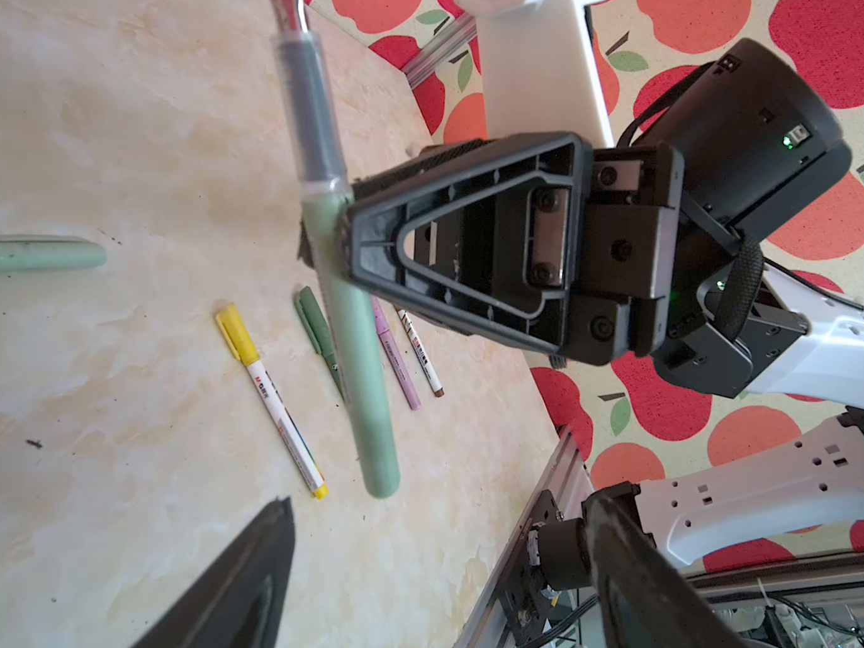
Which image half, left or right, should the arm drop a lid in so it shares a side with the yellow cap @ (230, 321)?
left

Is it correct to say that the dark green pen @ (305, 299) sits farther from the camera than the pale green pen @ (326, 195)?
yes

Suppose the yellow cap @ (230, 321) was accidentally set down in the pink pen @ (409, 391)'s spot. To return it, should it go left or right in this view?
left

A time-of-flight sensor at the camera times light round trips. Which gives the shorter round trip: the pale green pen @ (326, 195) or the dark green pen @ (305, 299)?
the pale green pen

